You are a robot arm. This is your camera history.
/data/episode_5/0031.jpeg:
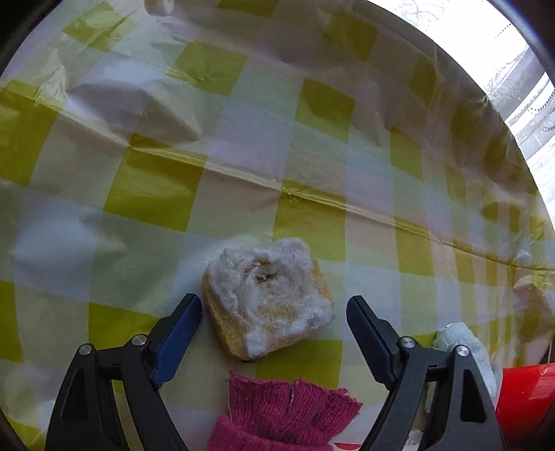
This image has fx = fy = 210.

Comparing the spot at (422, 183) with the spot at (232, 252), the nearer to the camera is the spot at (232, 252).
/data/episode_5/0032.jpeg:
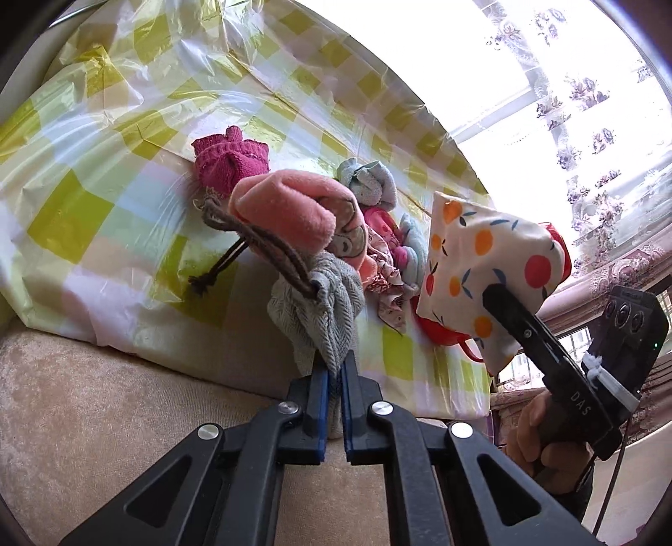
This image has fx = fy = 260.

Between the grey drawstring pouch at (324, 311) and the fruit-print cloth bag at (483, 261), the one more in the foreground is the grey drawstring pouch.
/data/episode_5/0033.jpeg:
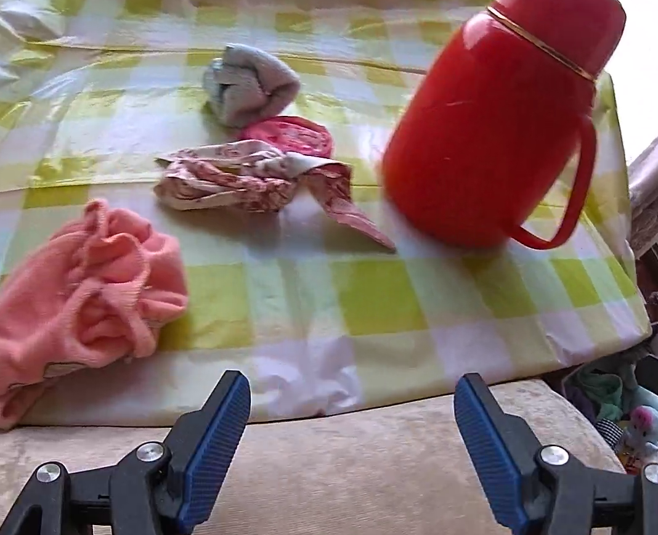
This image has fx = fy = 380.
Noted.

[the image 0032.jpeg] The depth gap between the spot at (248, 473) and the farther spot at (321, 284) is 2.6in.
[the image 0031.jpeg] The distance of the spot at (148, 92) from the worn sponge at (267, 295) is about 6.0in.
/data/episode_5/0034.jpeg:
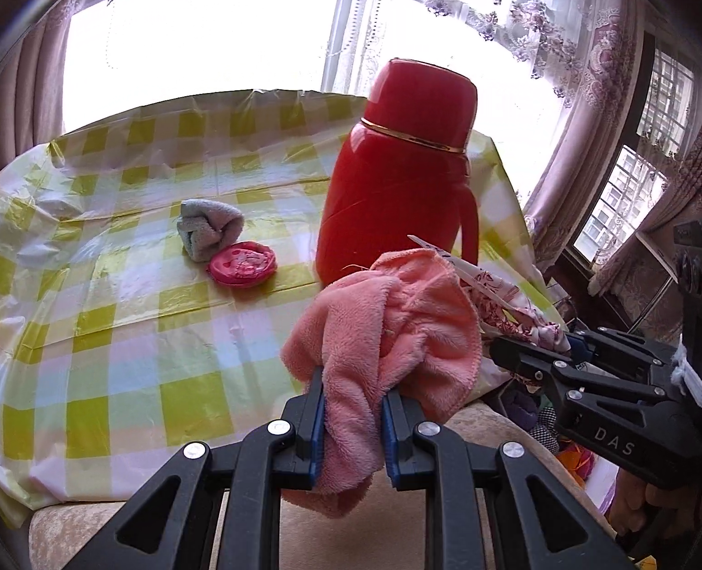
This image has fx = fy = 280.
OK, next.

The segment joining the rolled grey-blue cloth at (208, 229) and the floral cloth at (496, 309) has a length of 10.9in.
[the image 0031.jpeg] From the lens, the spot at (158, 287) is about 4.4in away.
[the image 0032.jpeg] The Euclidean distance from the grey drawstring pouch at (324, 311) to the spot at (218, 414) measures 3.8in.
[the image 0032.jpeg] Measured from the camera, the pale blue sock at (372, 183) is 11.6in away.
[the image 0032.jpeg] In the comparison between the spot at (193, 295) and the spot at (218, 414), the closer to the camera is the spot at (218, 414).
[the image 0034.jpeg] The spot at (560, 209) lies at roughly 41.6in from the camera.
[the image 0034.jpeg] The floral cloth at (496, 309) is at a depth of 6.1in.
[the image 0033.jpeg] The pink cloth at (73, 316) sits 5.6in from the camera.
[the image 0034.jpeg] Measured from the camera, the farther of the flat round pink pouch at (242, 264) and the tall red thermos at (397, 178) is the flat round pink pouch.
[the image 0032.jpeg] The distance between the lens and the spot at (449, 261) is 6.8in.
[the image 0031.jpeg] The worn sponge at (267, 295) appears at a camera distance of 4.0in.
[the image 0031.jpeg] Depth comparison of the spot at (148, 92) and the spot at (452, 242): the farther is the spot at (452, 242).
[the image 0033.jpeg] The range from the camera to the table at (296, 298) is 9.0in.
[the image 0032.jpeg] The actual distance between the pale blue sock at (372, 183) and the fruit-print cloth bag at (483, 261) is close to 7.7in.
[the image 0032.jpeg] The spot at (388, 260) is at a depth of 10.8in.
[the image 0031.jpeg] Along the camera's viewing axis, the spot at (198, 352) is 4.2in out.
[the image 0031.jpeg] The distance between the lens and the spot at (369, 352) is 3.1in.
